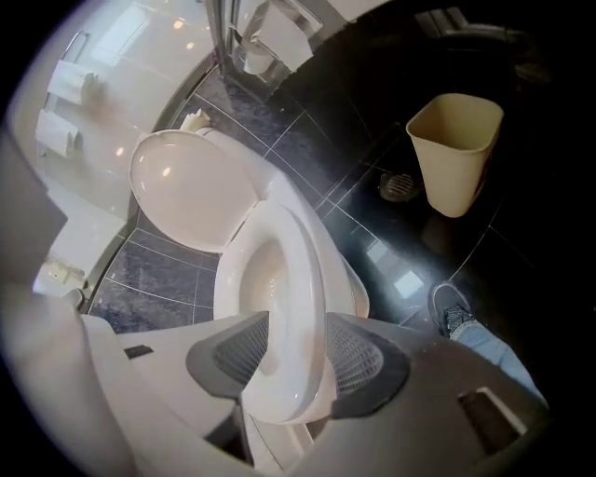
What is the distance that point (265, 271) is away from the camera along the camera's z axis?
460 millimetres

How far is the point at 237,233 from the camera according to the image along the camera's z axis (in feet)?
1.38

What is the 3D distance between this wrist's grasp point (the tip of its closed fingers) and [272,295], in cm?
38.0

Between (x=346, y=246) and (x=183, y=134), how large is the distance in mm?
702

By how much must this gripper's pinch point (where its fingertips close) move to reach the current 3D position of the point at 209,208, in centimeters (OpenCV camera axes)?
(-27.1, -16.0, 28.3)

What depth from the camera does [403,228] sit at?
461 mm

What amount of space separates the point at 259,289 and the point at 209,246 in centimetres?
22.9

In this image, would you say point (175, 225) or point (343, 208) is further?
point (343, 208)

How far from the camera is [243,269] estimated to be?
41.1 cm

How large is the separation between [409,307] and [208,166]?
0.74 m

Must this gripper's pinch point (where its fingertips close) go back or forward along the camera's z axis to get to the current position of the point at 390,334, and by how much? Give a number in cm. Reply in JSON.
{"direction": "back", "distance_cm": 4.7}

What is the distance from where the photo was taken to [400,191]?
0.51 meters

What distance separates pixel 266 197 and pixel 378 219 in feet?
1.51

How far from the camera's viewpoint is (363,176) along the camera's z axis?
2.204ft

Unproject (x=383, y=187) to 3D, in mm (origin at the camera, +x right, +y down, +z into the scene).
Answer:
(393, -256, 573)

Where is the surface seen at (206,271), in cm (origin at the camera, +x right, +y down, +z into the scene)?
(-51.3, 16.1, 69.5)

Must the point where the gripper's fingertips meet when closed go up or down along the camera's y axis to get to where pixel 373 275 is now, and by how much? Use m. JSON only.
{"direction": "down", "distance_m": 0.070}

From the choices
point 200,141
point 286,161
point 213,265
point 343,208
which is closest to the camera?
point 200,141

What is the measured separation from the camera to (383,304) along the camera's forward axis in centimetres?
42.3

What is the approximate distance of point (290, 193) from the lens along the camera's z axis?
0.34 metres

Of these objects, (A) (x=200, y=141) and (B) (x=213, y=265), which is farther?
(B) (x=213, y=265)

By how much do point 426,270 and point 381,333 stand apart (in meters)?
0.48

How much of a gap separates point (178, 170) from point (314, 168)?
23.41 inches

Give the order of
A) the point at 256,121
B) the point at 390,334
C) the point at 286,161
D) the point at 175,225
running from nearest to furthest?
the point at 390,334 < the point at 175,225 < the point at 256,121 < the point at 286,161

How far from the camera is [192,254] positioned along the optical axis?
0.70 metres

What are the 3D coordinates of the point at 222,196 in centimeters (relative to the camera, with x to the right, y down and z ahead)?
(-22.7, -13.9, 37.8)

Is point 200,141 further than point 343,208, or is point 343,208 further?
point 343,208
